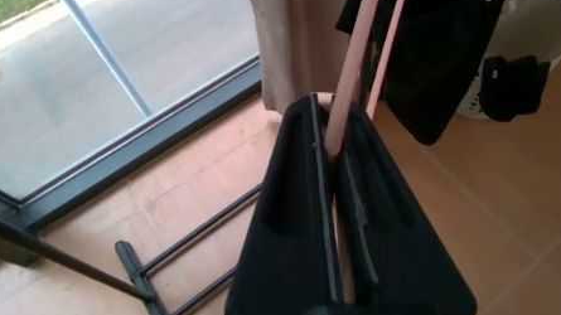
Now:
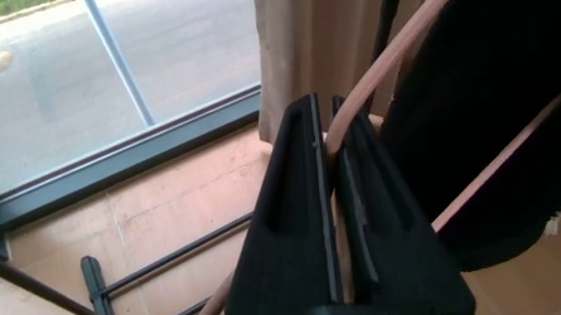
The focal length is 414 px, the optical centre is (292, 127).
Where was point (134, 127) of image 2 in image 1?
[135, 121]
